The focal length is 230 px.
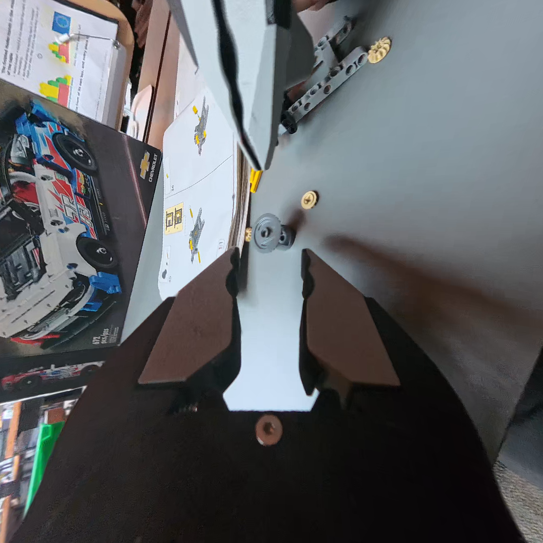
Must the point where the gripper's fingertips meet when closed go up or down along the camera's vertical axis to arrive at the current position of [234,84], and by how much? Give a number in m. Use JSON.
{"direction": "up", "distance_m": 0.090}

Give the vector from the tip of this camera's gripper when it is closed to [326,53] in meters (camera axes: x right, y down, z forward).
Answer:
(0.039, -0.137, 0.006)

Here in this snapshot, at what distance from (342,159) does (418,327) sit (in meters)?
0.113

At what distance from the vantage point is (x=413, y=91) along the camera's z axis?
0.125m

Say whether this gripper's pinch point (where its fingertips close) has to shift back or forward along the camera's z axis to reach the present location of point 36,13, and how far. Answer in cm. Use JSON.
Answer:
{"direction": "forward", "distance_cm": 21.7}

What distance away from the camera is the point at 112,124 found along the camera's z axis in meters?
0.407

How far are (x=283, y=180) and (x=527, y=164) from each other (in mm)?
138

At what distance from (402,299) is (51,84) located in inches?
24.03

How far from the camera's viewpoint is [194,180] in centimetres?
28.8

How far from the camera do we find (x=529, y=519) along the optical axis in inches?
20.24

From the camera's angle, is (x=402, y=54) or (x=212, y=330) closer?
(x=212, y=330)

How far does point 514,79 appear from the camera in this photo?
98 mm

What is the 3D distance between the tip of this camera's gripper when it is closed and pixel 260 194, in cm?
7.7

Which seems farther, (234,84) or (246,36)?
(234,84)

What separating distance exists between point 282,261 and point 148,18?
3601mm

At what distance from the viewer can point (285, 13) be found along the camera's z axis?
0.100 m

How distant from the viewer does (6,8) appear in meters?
0.359

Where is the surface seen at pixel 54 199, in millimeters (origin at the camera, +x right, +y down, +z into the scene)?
(-315, -104, 331)

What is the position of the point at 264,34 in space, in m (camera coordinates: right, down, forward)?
(-0.003, -0.105, 0.100)

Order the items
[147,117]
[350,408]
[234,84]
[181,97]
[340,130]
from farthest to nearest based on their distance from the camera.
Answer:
[147,117] > [181,97] > [340,130] > [234,84] > [350,408]

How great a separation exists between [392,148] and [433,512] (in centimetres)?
15.0

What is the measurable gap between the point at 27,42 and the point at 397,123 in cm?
60.0

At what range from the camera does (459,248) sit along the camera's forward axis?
106 millimetres

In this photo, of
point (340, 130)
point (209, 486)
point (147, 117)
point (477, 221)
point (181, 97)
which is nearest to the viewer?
point (209, 486)

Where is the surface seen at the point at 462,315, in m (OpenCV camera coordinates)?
(0.086, 0.020, 0.103)

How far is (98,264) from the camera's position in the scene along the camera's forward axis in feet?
1.286
